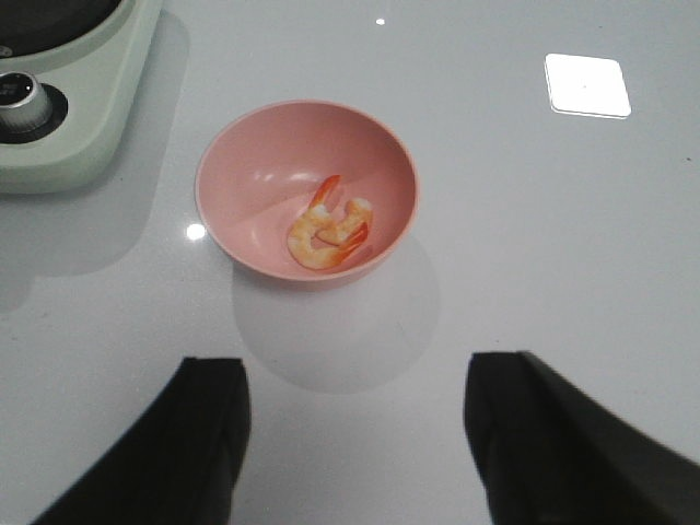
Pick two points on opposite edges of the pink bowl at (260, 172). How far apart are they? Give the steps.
Real span ≈ 13.1 cm
Edges: (203, 156), (409, 225)
Apparent span = √((409 − 203)² + (225 − 156)²) = 217 px
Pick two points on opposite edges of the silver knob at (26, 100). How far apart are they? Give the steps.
Real span ≈ 3.5 cm
Edges: (26, 73), (26, 131)
Apparent span = 131 − 73 = 58 px
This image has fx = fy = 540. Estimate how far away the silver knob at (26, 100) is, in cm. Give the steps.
Distance from the camera = focal length × real span / apparent span = 540 × 3.5 / 58 = 32.6 cm
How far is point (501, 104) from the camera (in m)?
0.447
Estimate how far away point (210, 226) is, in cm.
30.7
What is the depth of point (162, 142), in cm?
40.6
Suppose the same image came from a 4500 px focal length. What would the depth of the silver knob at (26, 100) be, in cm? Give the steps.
Distance from the camera = focal length × real span / apparent span = 4500 × 3.5 / 58 = 271.6 cm
